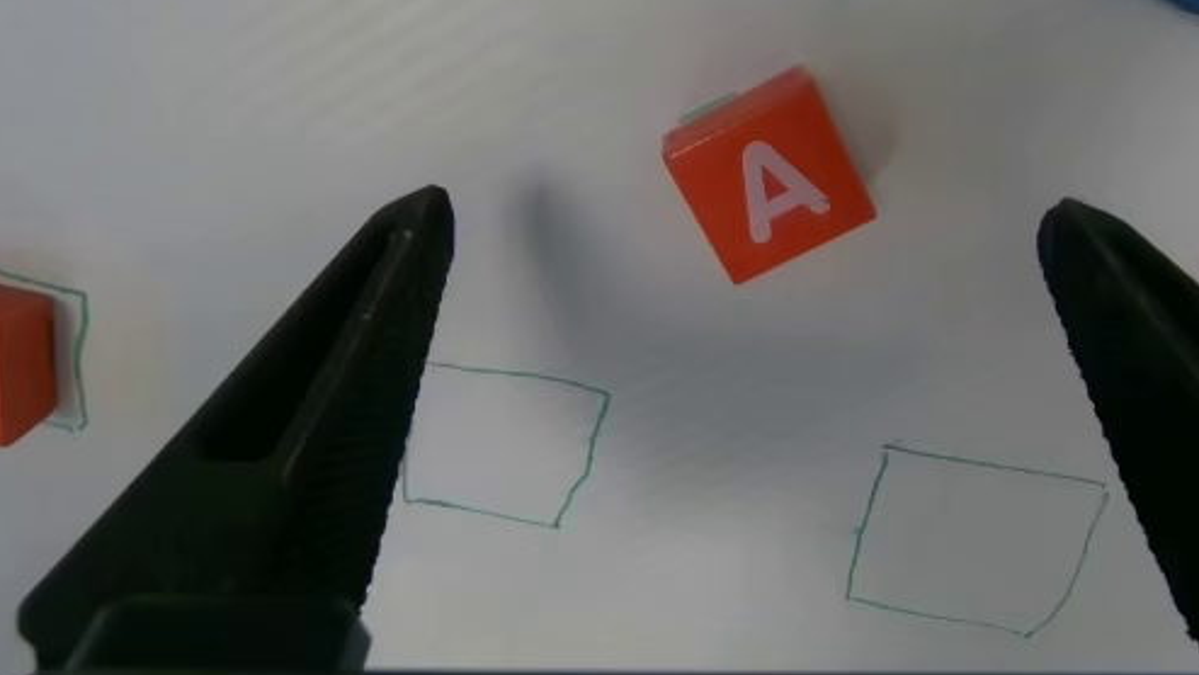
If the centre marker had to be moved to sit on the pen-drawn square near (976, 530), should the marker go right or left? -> right
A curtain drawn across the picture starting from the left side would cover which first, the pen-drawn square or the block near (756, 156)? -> the block
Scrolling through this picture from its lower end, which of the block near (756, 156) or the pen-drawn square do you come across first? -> the pen-drawn square
